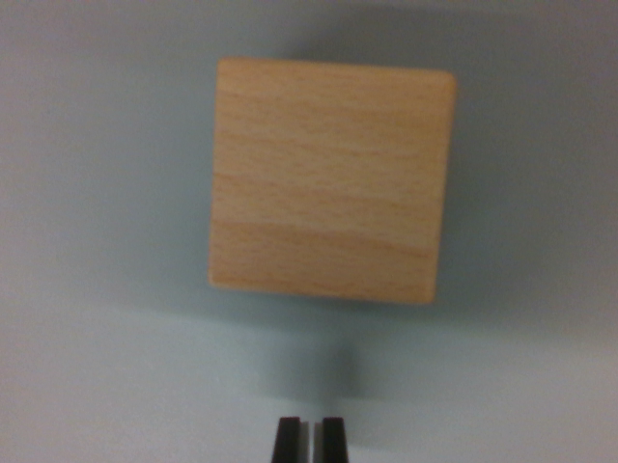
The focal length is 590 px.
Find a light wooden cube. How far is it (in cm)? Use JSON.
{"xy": [329, 168], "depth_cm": 11.1}
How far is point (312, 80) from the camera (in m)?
0.109
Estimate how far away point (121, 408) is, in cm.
16.2
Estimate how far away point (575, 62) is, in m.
0.146
